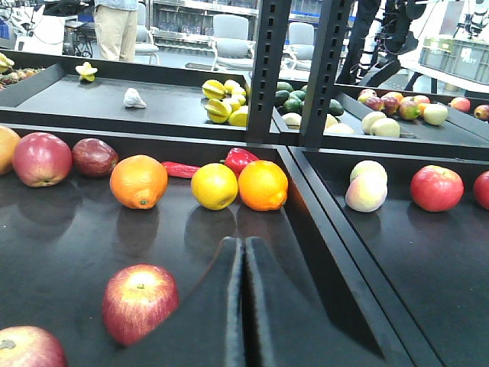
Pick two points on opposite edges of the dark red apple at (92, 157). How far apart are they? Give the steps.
Real size ≈ 7.1 cm
Endpoints: (83, 173), (103, 141)
Size in the image = √((103 − 83)² + (173 − 141)²) = 38 px
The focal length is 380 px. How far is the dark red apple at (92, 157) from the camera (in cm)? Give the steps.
Distance from the camera = focal length × real size ÷ size in the image = 380 × 7.1 ÷ 38 = 71.0 cm
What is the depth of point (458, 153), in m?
1.008
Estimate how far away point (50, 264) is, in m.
0.511
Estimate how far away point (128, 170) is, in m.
0.629
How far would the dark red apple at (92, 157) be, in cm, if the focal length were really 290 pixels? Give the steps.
Distance from the camera = focal length × real size ÷ size in the image = 290 × 7.1 ÷ 38 = 54.2 cm
